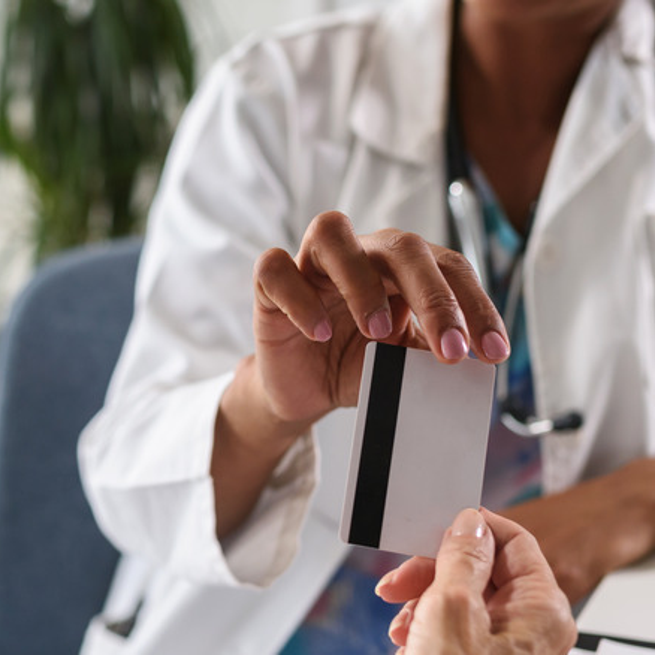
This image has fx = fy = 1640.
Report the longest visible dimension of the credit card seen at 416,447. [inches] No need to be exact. My estimate is 3 in.
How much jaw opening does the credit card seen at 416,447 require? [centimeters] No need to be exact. About 5 cm, judging by the image.
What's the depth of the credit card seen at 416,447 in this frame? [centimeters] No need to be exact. 67 cm from the camera.
